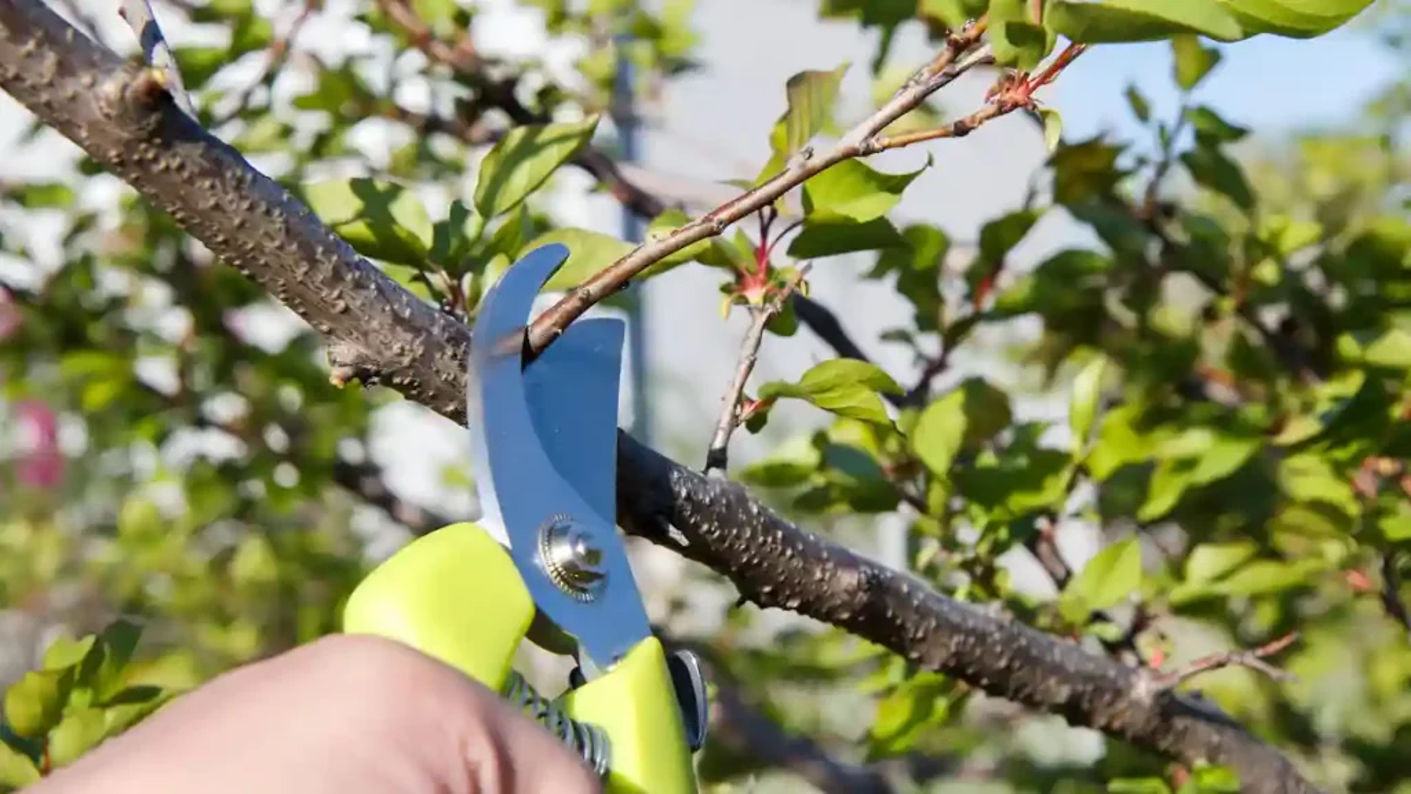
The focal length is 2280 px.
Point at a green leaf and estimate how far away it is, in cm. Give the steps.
Location: (839, 389)
Opposite edges: (761, 386), (900, 393)
Span in pixels = √((900 − 761)² + (393 − 386)²) = 139 px
True span ≈ 2.7 cm
Distance = focal length × true span ÷ span in pixels = 2280 × 2.7 ÷ 139 = 44.3 cm
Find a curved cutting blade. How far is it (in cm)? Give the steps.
Location: (551, 456)
Opposite edges: (514, 266), (598, 665)
Span in pixels = √((598 − 514)² + (665 − 266)²) = 408 px
True span ≈ 6.9 cm
Distance = focal length × true span ÷ span in pixels = 2280 × 6.9 ÷ 408 = 38.6 cm
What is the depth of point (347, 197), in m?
0.459
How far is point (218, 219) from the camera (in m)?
0.354
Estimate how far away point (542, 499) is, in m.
0.381
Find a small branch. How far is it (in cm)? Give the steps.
Location: (766, 189)
Opposite edges: (529, 338), (987, 46)
Span in pixels = √((987 − 529)² + (338 − 46)²) = 543 px
True span ≈ 9.0 cm
Distance = focal length × true span ÷ span in pixels = 2280 × 9.0 ÷ 543 = 37.8 cm
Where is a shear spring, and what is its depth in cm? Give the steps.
Location: (561, 724)
Opposite edges: (509, 681), (606, 761)
Span in pixels = √((606 − 509)² + (761 − 681)²) = 126 px
True span ≈ 2.0 cm
Distance = focal length × true span ÷ span in pixels = 2280 × 2.0 ÷ 126 = 36.2 cm
